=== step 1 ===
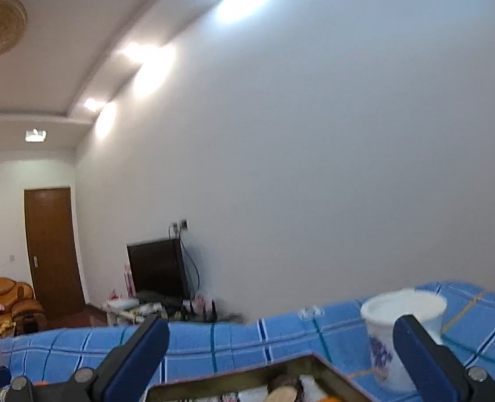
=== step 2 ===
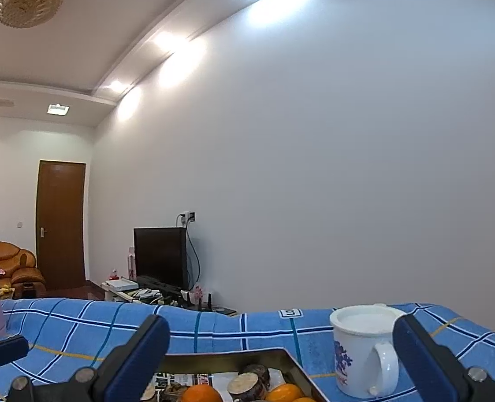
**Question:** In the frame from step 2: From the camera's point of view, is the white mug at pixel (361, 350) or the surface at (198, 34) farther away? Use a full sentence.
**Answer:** Between the surface at (198, 34) and the white mug at pixel (361, 350), the greater distance from the camera belongs to the surface at (198, 34).

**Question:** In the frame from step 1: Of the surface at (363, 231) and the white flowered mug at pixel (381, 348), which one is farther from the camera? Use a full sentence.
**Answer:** Between the white flowered mug at pixel (381, 348) and the surface at (363, 231), the greater distance from the camera belongs to the surface at (363, 231).

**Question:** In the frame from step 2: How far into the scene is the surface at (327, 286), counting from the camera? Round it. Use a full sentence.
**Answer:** The camera is separated from the surface at (327, 286) by 125 cm.

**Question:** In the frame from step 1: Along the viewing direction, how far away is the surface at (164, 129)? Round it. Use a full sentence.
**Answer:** From the lens, the surface at (164, 129) is about 215 cm away.

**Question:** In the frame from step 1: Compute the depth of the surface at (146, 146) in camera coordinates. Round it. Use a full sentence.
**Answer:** The surface at (146, 146) sits 233 cm from the camera.

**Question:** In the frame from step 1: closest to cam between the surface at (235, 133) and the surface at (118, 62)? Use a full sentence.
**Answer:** Between the surface at (235, 133) and the surface at (118, 62), the one that comes first in depth is the surface at (235, 133).

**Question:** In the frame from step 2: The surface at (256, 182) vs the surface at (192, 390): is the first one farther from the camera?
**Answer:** yes

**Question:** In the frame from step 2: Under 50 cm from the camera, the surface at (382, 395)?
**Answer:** yes

